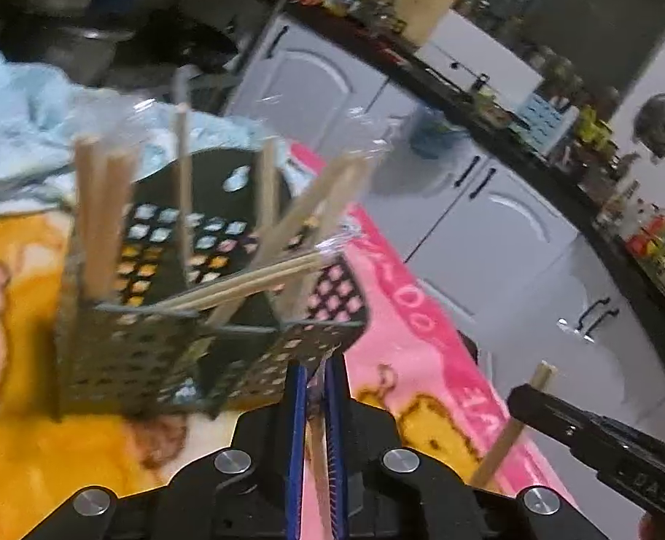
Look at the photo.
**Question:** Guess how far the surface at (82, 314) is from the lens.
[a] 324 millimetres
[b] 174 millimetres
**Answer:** b

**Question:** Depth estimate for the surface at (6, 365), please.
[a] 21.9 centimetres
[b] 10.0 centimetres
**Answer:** a

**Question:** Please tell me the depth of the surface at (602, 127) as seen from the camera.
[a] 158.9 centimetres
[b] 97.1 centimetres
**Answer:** a

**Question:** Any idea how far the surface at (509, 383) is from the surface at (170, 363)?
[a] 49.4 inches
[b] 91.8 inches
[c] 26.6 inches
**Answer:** a

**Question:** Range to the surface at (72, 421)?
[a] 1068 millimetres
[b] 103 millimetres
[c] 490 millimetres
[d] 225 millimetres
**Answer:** d

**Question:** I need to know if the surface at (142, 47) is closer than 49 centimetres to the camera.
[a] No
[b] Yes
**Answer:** a

